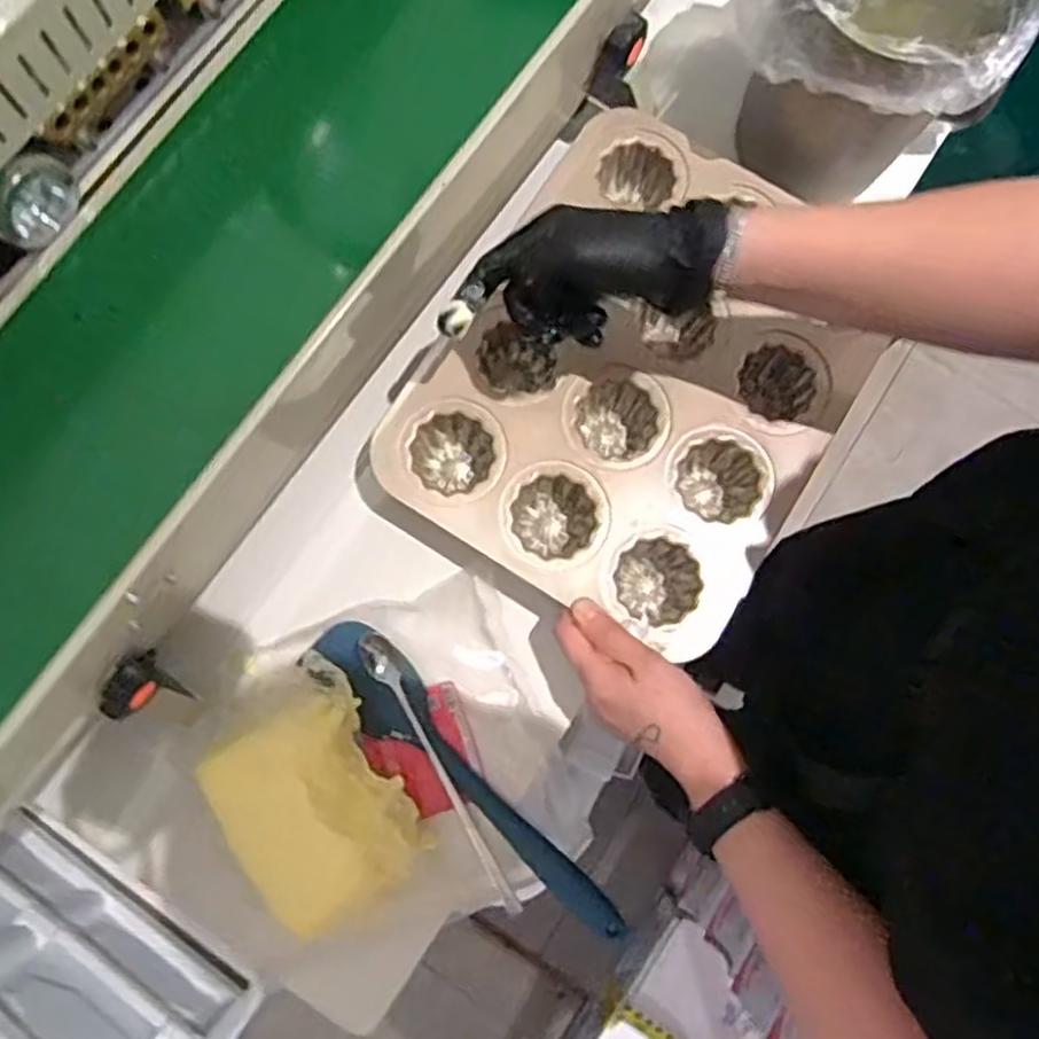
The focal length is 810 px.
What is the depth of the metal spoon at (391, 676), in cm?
52.6
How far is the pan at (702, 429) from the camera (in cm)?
55.3
